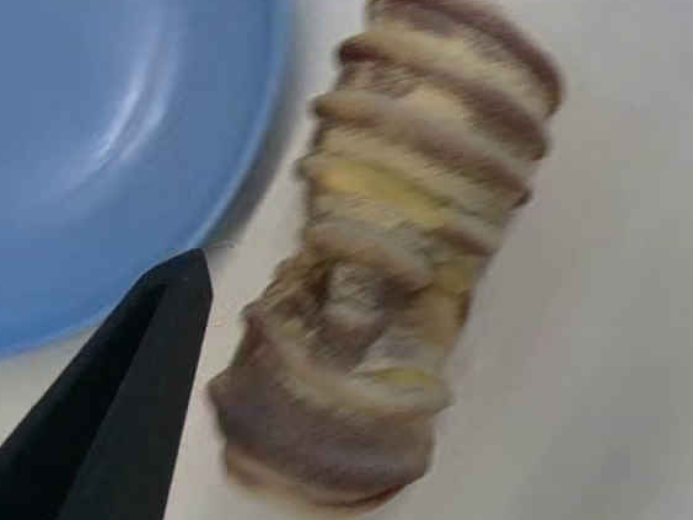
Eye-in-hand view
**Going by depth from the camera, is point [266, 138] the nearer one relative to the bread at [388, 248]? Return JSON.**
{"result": false}

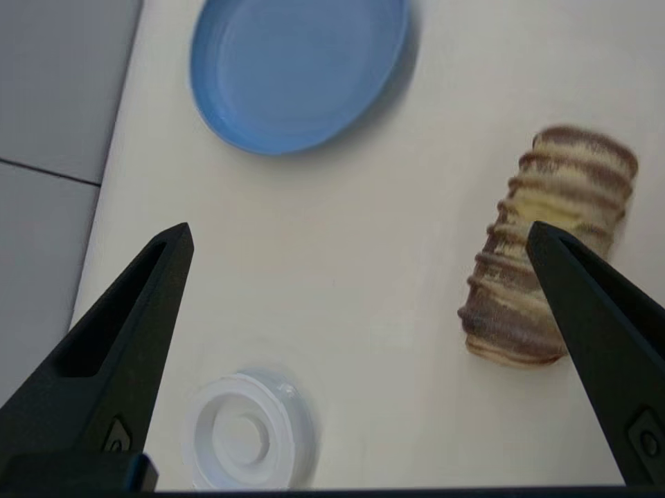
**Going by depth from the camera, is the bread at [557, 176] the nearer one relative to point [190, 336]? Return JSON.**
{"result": true}

